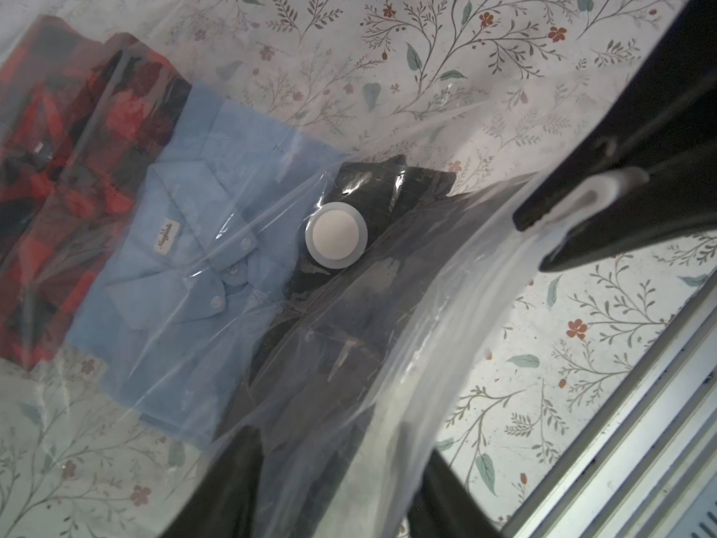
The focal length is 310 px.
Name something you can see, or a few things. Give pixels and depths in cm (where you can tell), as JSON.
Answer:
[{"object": "large clear crinkly vacuum bag", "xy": [468, 286]}, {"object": "dark folded shirt", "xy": [414, 180], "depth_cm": 31.7}]

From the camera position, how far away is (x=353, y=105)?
0.326 m

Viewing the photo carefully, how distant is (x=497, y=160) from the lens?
1.057ft

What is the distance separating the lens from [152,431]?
0.290m

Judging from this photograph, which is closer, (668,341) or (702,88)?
(702,88)

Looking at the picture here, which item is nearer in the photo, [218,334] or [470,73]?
[218,334]

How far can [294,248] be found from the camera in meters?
0.306

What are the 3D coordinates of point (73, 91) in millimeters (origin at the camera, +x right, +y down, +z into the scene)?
(-298, -174, 303)

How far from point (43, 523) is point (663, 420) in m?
0.581

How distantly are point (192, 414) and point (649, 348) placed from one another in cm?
43.0

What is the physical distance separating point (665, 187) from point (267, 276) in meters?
0.279

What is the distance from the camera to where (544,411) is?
299 mm

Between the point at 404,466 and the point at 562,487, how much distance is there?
1.014 ft

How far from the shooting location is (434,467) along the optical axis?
0.228 ft

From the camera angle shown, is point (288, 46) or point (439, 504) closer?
point (439, 504)

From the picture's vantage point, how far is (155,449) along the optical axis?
0.946 ft

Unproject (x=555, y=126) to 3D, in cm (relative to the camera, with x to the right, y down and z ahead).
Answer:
(19.7, -13.4, 32.7)

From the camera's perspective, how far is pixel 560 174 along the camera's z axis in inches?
3.49
